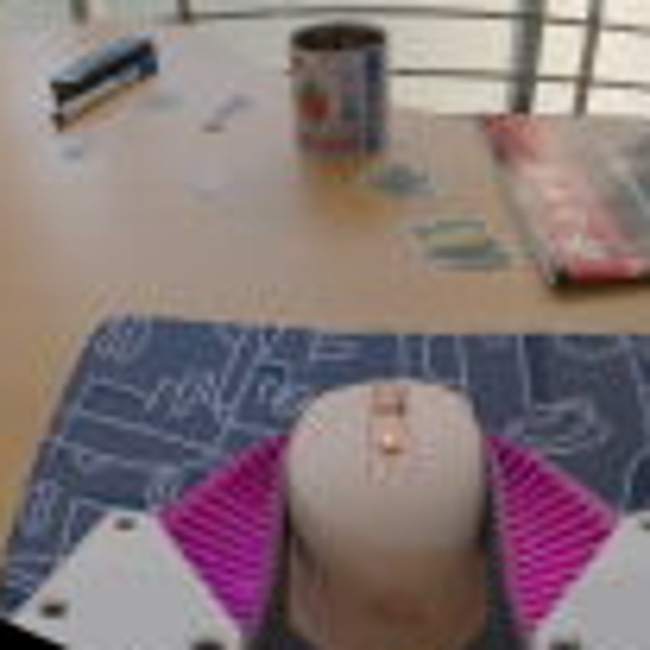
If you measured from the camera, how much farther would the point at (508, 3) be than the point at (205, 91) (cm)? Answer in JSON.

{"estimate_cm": 95.6}

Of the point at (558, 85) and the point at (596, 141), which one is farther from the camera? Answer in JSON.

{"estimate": "point at (558, 85)"}

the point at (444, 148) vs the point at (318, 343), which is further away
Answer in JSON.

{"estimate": "point at (444, 148)"}

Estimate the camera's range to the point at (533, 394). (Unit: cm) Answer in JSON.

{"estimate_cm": 23.6}

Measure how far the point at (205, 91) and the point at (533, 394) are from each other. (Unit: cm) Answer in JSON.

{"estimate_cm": 41.5}

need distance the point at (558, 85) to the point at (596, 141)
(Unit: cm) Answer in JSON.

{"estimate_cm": 145.0}

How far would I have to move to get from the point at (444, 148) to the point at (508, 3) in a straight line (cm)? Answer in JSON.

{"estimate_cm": 144.2}

